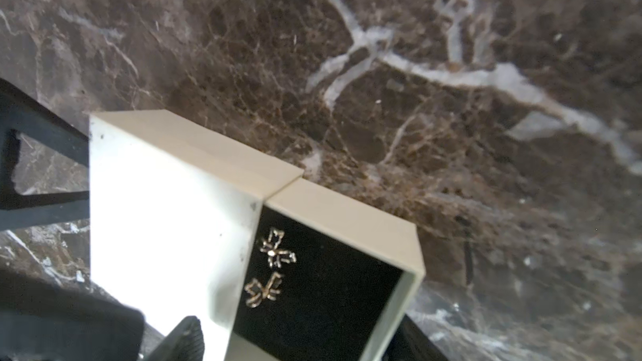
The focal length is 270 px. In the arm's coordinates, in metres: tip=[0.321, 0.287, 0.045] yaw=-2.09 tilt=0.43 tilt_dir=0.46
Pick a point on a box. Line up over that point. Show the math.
Box: pixel (193, 197)
Spot straight below the gripper: (321, 276)
Offset right in the image ≈ -0.036 m
Offset up in the image ≈ 0.044 m
Image right, in the arm's axes = (cos(yaw), sin(yaw)) = (cos(-2.09), sin(-2.09)) = (-0.496, -0.868)
Image up, in the arm's axes = (-sin(yaw), cos(yaw)) = (0.868, -0.496)
Move = offset right · image right + offset up · image up = -0.036 · (-0.496, -0.868) + 0.044 · (0.868, -0.496) = (0.056, 0.009) m
New position = tip + move = (0.321, 0.287) + (0.056, 0.009) = (0.377, 0.296) m
Length of the move = √(0.056² + 0.009²) = 0.057 m
Lined up to begin with (within 0.02 m)? 0.057 ≥ 0.02, so no
